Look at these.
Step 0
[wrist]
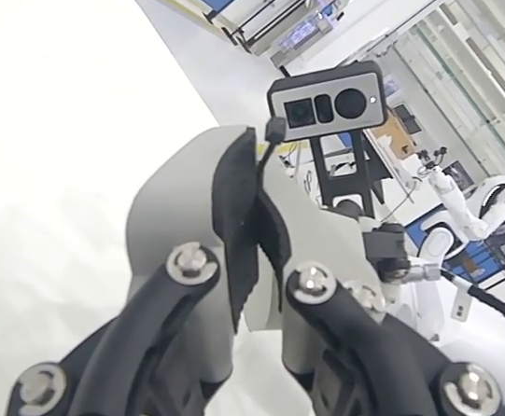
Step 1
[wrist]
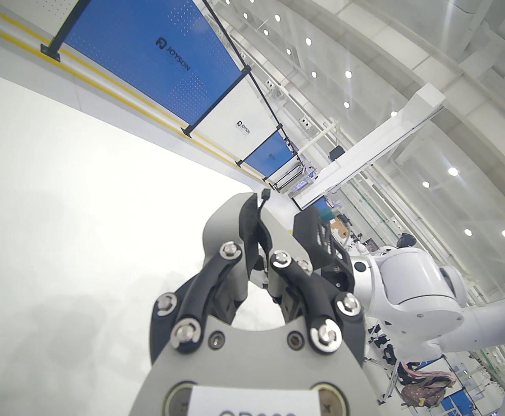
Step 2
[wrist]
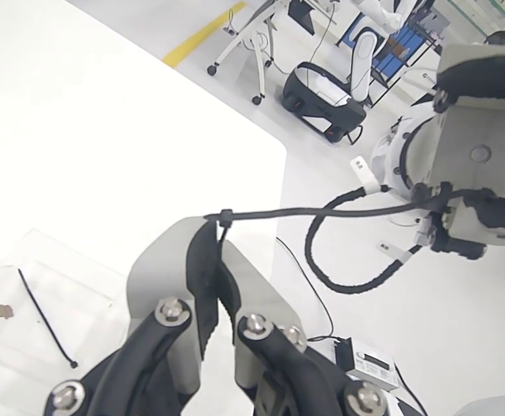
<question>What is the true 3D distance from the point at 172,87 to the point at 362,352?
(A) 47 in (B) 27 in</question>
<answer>(A)</answer>
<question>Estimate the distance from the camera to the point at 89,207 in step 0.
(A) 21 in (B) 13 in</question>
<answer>(B)</answer>
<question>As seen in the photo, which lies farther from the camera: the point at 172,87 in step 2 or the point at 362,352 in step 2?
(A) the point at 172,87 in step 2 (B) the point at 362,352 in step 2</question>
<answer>(B)</answer>
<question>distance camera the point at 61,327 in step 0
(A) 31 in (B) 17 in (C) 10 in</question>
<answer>(C)</answer>
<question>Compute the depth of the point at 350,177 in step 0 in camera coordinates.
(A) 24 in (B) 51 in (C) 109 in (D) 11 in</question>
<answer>(D)</answer>
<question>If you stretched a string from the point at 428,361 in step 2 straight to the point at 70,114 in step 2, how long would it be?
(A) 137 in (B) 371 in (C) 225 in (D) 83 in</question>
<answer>(D)</answer>
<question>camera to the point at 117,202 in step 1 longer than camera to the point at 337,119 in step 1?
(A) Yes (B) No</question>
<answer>(B)</answer>
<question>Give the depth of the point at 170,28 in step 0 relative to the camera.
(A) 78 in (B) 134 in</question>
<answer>(B)</answer>
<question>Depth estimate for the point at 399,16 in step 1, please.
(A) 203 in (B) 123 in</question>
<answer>(B)</answer>
